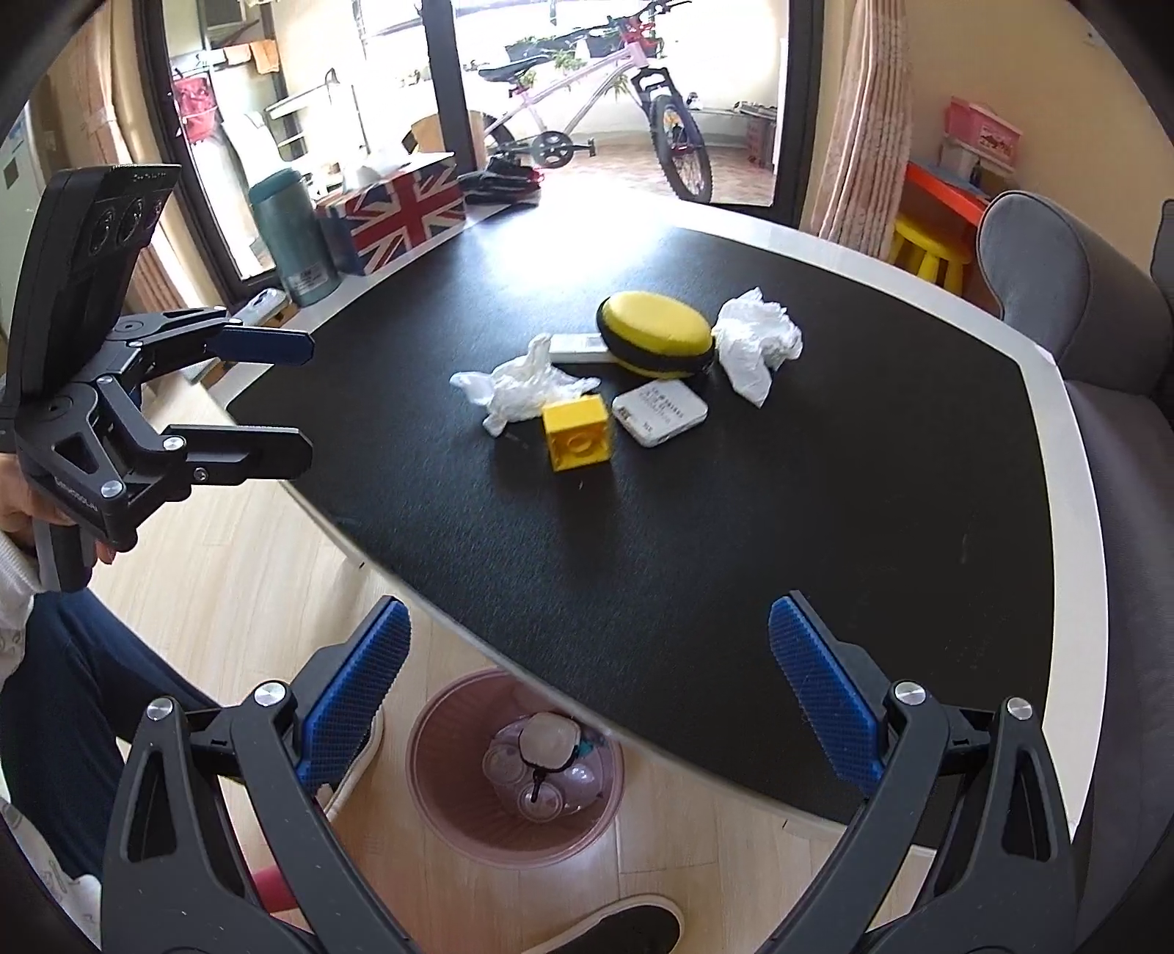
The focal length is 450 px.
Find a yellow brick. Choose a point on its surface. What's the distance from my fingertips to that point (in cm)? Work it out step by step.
Where the fingertips would meet: at (590, 600), depth ≈ 12.9 cm
Yellow brick: at (578, 434), depth ≈ 22.8 cm
Ahead = object depth - fingertip depth = 22.8 - 12.9 = 9.9 cm
Right of the fingertips ≈ -0.5 cm
Down from the fingertips ≈ -5.8 cm
Straight-line distance = √(ahead² + right² + down²) = √(9.9² + (-0.5)² + (-5.8)²) = 11.5 cm
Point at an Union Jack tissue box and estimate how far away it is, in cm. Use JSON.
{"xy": [404, 213], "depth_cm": 42.2}
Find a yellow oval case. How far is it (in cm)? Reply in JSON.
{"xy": [657, 331], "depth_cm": 25.2}
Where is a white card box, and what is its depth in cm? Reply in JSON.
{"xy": [661, 415], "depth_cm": 25.2}
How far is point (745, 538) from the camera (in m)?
0.211
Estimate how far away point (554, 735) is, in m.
0.506
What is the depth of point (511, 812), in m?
0.455
